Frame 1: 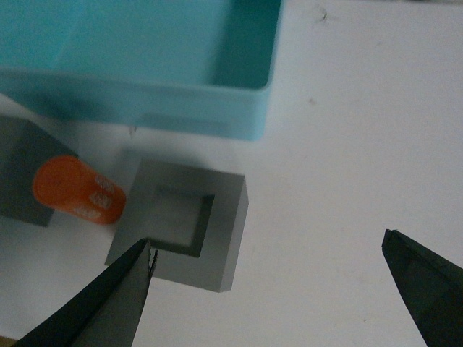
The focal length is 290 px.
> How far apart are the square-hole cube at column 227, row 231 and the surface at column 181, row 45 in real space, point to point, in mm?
284 millimeters
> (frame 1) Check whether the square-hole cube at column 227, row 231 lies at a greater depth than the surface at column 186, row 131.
no
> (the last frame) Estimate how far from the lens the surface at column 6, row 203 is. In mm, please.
265 millimeters
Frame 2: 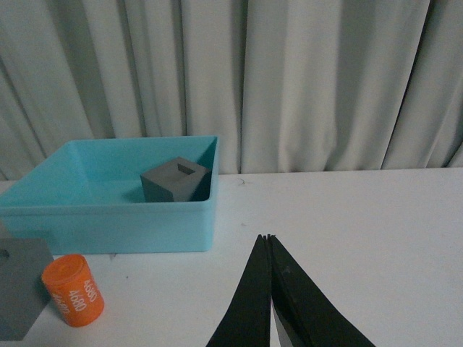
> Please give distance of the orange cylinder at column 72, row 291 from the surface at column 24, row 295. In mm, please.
74 millimeters
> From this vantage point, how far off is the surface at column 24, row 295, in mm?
342 millimeters
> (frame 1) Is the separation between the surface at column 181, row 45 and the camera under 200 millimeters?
no
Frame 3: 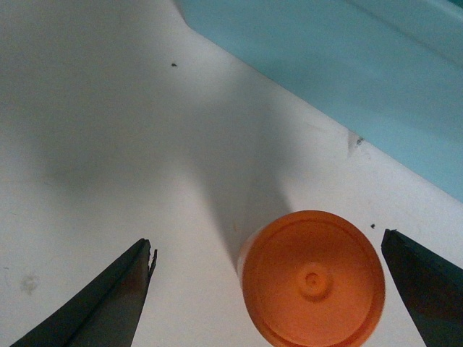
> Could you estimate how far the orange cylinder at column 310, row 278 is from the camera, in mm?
91 millimeters
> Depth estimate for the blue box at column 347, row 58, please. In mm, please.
129 millimeters
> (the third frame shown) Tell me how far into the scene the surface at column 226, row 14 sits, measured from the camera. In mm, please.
156 millimeters
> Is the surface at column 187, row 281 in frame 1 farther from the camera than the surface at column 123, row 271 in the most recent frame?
yes
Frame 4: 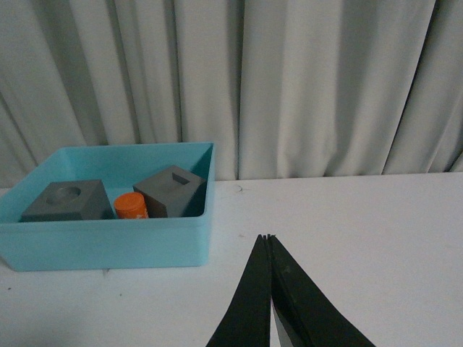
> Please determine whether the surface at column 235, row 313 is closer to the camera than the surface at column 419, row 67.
yes
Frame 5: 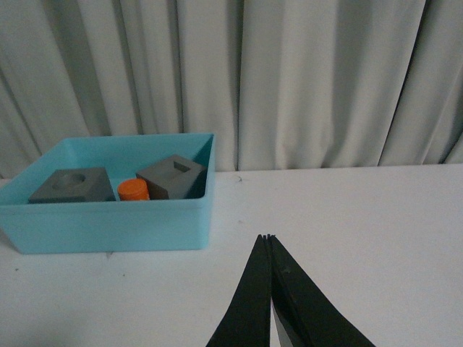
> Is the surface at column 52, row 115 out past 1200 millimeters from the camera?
no
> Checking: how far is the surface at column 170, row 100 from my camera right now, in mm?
558 millimeters
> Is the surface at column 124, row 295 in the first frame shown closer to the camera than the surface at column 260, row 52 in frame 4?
yes
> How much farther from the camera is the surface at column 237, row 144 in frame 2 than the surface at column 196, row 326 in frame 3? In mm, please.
460 millimeters
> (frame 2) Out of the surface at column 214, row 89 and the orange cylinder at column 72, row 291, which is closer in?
the orange cylinder at column 72, row 291
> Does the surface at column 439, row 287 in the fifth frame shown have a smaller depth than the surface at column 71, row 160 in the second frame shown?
yes
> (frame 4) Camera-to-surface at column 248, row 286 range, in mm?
73 millimeters
